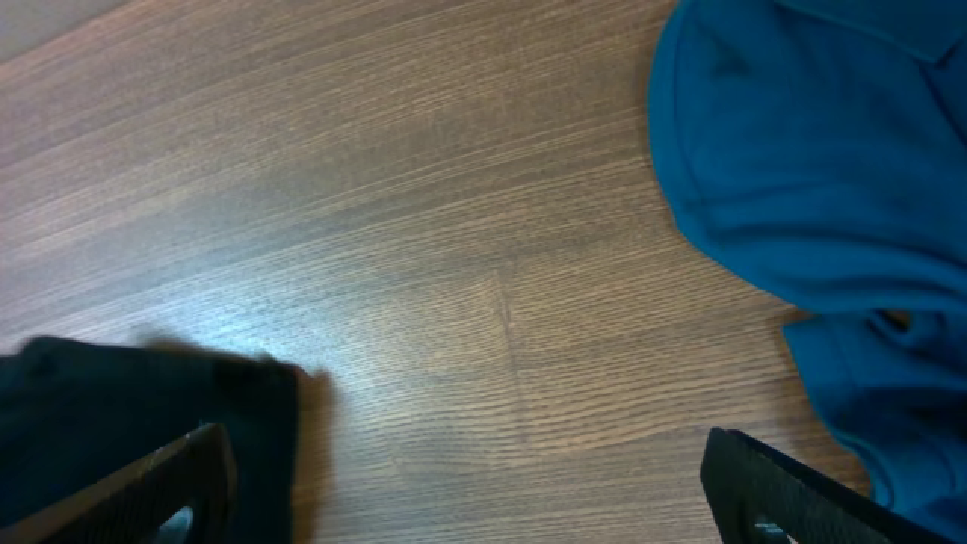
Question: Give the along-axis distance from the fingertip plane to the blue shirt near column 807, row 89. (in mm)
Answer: about 173 millimetres

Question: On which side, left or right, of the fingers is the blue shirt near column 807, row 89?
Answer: right

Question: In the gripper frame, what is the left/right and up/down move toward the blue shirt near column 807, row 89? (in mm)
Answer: 154 millimetres right; 54 millimetres up

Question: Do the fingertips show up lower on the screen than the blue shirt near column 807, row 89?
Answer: yes

